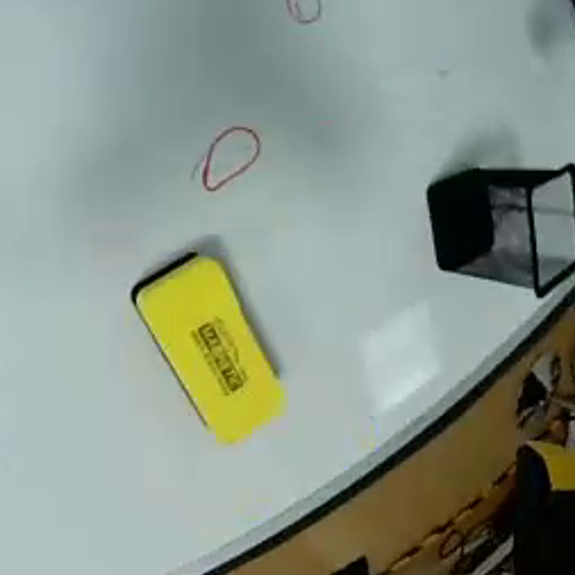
From the camera, how far is the yellow eraser at column 192, row 307 (cm)? Digits only.

25.0

The yellow eraser at column 192, row 307 width (cm)? Digits only.

5.0

